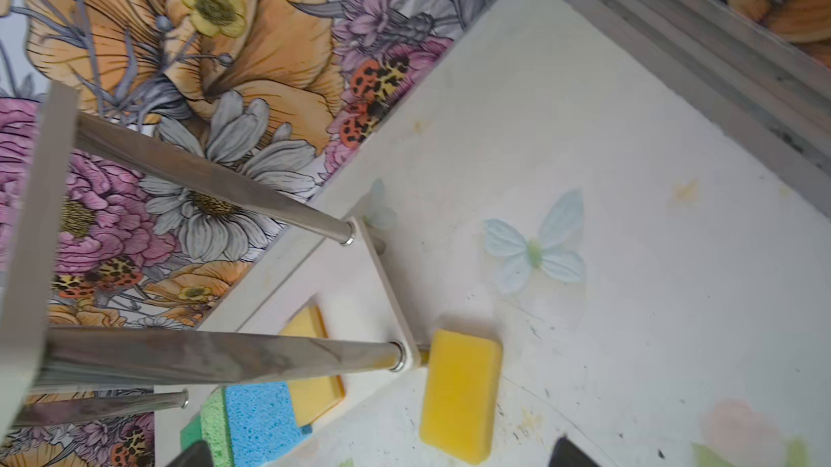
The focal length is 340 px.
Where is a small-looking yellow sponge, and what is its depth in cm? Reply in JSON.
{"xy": [465, 358], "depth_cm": 34.3}
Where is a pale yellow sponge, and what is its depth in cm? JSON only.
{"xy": [316, 394], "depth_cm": 38.5}
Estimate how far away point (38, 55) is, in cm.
34.9
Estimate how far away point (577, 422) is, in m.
0.299
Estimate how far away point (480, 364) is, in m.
0.333
